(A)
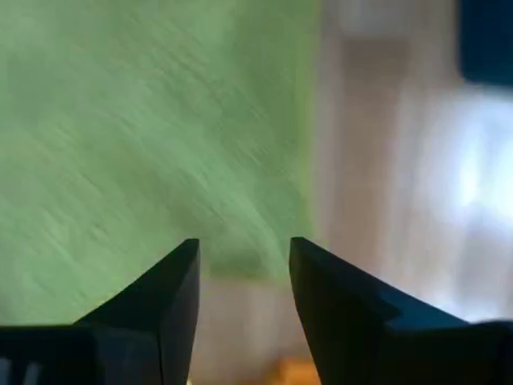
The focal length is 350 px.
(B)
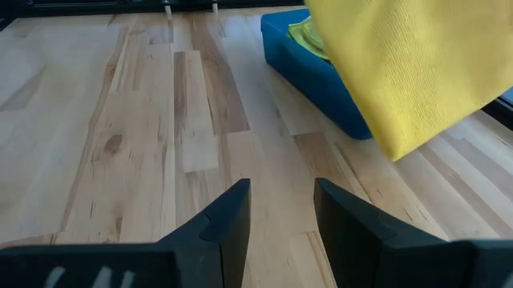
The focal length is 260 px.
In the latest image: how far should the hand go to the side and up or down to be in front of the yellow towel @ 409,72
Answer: Right 4.0 in / up 1.5 in.
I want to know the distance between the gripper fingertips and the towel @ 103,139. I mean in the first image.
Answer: 3.2 in.
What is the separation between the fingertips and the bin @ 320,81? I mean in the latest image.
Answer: 9.2 in.
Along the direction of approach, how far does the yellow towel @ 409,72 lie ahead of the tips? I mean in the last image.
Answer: 4.3 in.
